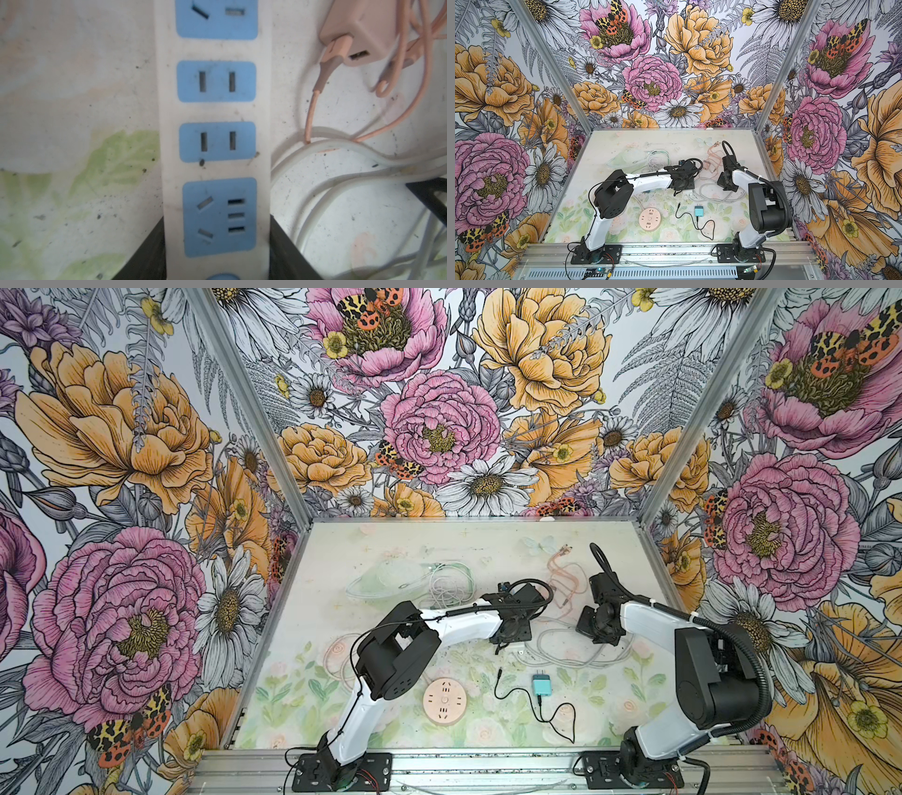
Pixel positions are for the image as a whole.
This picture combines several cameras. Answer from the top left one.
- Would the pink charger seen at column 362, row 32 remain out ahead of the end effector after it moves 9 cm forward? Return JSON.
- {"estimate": false}
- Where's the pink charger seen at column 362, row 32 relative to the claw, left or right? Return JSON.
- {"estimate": "right"}
